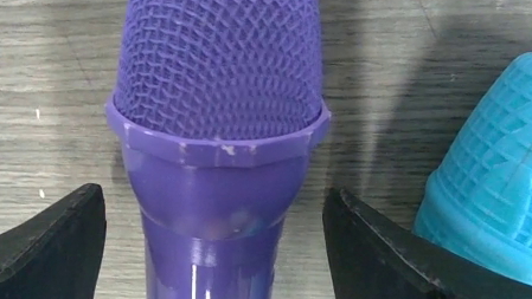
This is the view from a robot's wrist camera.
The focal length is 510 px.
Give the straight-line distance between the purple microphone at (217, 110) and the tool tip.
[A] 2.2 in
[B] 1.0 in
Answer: A
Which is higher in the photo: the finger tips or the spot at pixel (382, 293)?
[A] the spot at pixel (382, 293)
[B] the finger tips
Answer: B
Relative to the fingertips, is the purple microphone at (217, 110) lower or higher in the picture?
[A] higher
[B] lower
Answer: A
